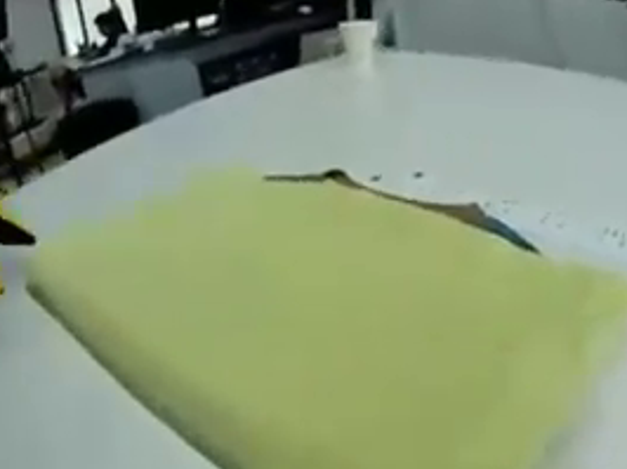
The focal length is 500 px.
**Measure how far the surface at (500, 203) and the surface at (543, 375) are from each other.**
roughly 18.1 cm

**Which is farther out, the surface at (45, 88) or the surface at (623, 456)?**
The surface at (45, 88) is the more distant one.

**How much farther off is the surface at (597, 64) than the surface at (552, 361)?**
185.6 cm more distance.

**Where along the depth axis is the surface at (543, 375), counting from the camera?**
About 17.8 cm from the camera.

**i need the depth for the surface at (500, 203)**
Somewhere near 33.5 cm.

